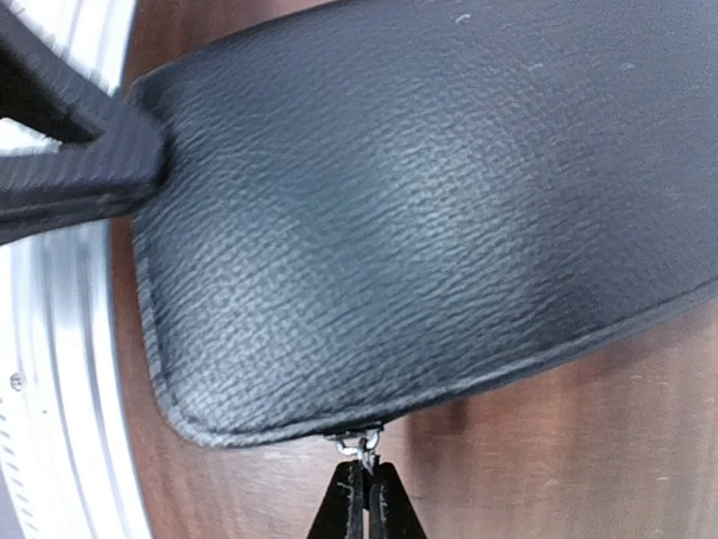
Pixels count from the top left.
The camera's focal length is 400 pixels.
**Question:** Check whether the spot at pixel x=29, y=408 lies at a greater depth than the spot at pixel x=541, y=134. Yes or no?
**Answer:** yes

